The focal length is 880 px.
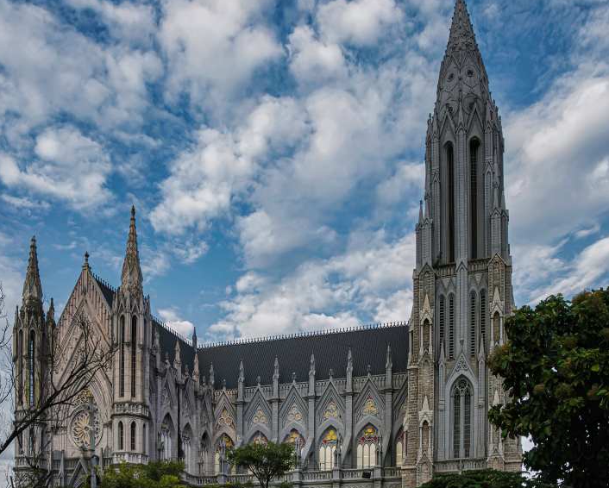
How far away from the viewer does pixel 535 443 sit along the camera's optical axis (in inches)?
1261

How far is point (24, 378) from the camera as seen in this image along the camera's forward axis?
61560 mm

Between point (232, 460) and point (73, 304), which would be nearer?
point (232, 460)

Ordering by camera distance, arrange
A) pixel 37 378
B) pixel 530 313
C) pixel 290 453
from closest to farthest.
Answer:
pixel 530 313
pixel 290 453
pixel 37 378

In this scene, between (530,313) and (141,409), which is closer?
(530,313)

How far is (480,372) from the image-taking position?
56.9 meters

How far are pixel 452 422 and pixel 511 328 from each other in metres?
25.5

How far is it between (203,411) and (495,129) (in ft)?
102

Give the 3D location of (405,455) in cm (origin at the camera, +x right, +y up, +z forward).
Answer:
(670, -1401, 5818)

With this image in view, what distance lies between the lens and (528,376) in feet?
108

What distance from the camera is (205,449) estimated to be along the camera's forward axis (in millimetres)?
69173

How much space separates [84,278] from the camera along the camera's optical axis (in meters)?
65.1

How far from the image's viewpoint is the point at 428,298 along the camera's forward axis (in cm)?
6013

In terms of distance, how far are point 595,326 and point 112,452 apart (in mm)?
36845

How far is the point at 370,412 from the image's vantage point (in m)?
64.4

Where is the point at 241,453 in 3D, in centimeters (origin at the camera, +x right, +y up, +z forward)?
(-363, -1216, 5121)

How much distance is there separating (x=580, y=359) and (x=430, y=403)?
28.8 metres

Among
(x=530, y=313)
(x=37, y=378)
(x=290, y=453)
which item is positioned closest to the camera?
(x=530, y=313)

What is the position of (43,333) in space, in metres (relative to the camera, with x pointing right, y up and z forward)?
(-18.50, -6.33, 62.64)

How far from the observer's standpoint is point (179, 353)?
67.1 metres

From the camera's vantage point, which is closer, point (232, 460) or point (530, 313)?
point (530, 313)

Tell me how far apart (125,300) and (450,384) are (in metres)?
22.9

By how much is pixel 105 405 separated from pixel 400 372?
21.1 meters
